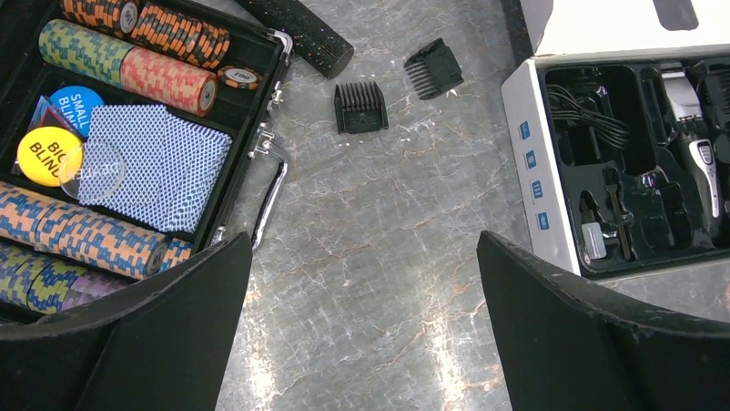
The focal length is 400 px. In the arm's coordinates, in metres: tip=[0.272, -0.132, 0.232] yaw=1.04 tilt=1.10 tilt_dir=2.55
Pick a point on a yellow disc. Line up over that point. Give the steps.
Yellow disc: pixel (45, 146)
Where the gripper would land: (339, 266)
Gap right in the image: about -0.245 m
Gap up in the image: about 0.096 m
Image right, in the arm's axes = (cos(yaw), sin(yaw)) = (cos(1.04), sin(1.04)) = (0.506, 0.862)
Image up, in the arm's axes = (-sin(yaw), cos(yaw)) = (-0.862, 0.506)
Move = gap right * image right + gap up * image up = -0.245 * (0.506, 0.862) + 0.096 * (-0.862, 0.506) = (-0.207, -0.163) m
Target = tip + move = (0.272, -0.132) + (-0.207, -0.163) = (0.065, -0.295) m
Length of the move = sqrt((-0.207)^2 + (-0.163)^2) = 0.263 m
Lined up before moving (within 0.02 m)? 0.263 >= 0.02, so no
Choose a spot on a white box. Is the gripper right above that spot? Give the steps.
White box: pixel (592, 18)
Where the gripper would land: (339, 266)
Gap right in the image: about 0.235 m
Gap up in the image: about 0.230 m
Image right, in the arm's axes = (cos(yaw), sin(yaw)) = (cos(1.04), sin(1.04)) = (0.506, 0.862)
Image up, in the arm's axes = (-sin(yaw), cos(yaw)) = (-0.862, 0.506)
Move = gap right * image right + gap up * image up = 0.235 * (0.506, 0.862) + 0.230 * (-0.862, 0.506) = (-0.079, 0.319) m
Target = tip + move = (0.272, -0.132) + (-0.079, 0.319) = (0.193, 0.187) m
Length of the move = sqrt((-0.079)^2 + 0.319^2) = 0.329 m
Lined up (within 0.02 m)? 0.329 >= 0.02, so no
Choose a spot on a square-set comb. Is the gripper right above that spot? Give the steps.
Square-set comb: pixel (434, 71)
Where the gripper would land: (339, 266)
Gap right in the image: about 0.093 m
Gap up in the image: about 0.193 m
Image right, in the arm's axes = (cos(yaw), sin(yaw)) = (cos(1.04), sin(1.04)) = (0.506, 0.862)
Image up, in the arm's axes = (-sin(yaw), cos(yaw)) = (-0.862, 0.506)
Move = gap right * image right + gap up * image up = 0.093 * (0.506, 0.862) + 0.193 * (-0.862, 0.506) = (-0.119, 0.178) m
Target = tip + move = (0.272, -0.132) + (-0.119, 0.178) = (0.153, 0.046) m
Length of the move = sqrt((-0.119)^2 + 0.178^2) = 0.214 m
Lined up (within 0.02 m)? 0.214 >= 0.02, so no
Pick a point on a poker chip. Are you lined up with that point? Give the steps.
Poker chip: pixel (238, 77)
Where the gripper would land: (339, 266)
Gap right in the image: about -0.093 m
Gap up in the image: about 0.165 m
Image right, in the arm's axes = (cos(yaw), sin(yaw)) = (cos(1.04), sin(1.04)) = (0.506, 0.862)
Image up, in the arm's axes = (-sin(yaw), cos(yaw)) = (-0.862, 0.506)
Move = gap right * image right + gap up * image up = -0.093 * (0.506, 0.862) + 0.165 * (-0.862, 0.506) = (-0.189, 0.003) m
Target = tip + move = (0.272, -0.132) + (-0.189, 0.003) = (0.083, -0.129) m
Length of the move = sqrt((-0.189)^2 + 0.003^2) = 0.189 m
Lined up (within 0.02 m)? 0.189 >= 0.02, so no
